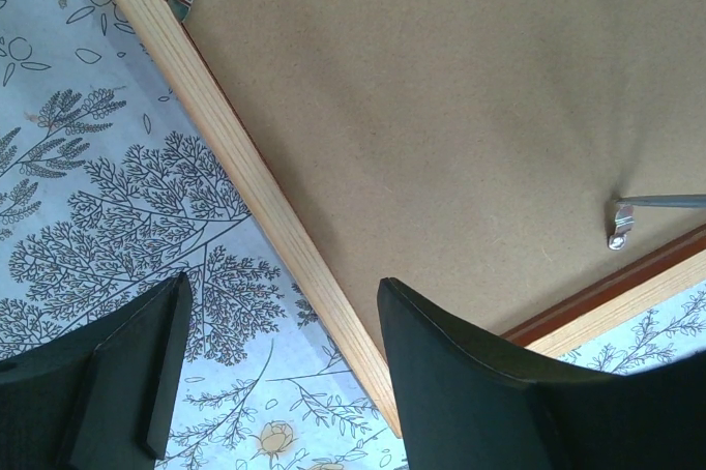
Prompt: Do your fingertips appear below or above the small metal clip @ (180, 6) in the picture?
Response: below

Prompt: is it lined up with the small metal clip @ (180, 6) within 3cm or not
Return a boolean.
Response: false

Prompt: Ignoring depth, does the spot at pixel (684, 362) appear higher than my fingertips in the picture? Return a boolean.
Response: false

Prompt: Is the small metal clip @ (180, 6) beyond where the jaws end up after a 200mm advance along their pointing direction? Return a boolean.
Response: false

